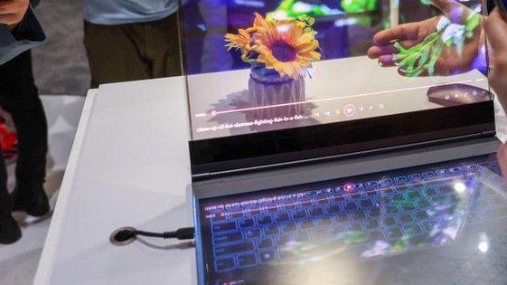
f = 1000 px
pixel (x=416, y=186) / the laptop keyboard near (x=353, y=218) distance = 0.10 m
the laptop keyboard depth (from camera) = 1.15 m
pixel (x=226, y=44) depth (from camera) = 1.27 m
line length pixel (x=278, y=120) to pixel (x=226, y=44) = 0.12 m
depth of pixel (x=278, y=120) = 1.26 m
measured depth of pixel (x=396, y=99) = 1.30 m
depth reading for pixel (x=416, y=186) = 1.21 m
